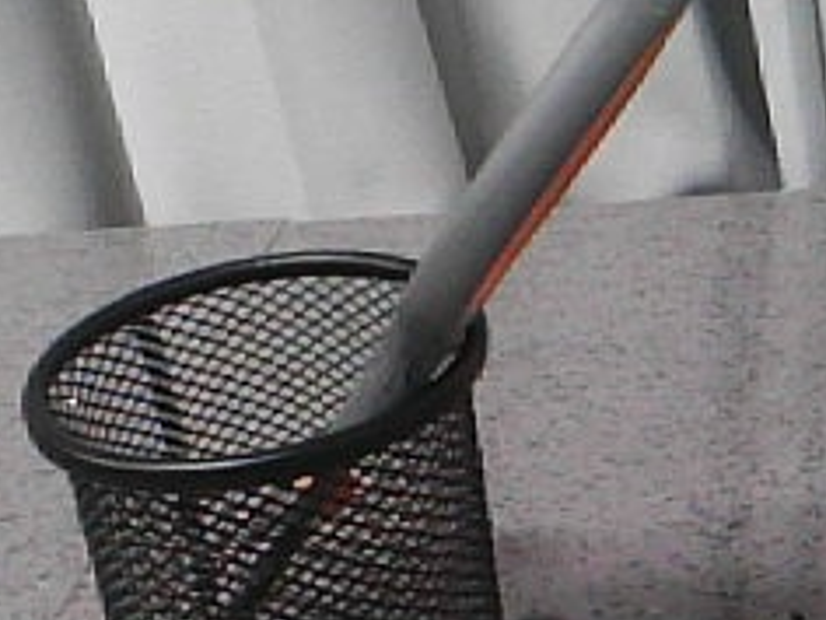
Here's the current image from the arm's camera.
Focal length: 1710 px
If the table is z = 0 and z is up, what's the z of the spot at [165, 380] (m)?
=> 0.076 m
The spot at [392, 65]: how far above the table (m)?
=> 0.049 m
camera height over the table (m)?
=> 0.237 m
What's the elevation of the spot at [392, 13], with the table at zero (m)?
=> 0.068 m
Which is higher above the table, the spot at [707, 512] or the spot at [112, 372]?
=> the spot at [112, 372]
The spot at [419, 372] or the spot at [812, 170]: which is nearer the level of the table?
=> the spot at [812, 170]
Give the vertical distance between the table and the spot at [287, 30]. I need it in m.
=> 0.068 m
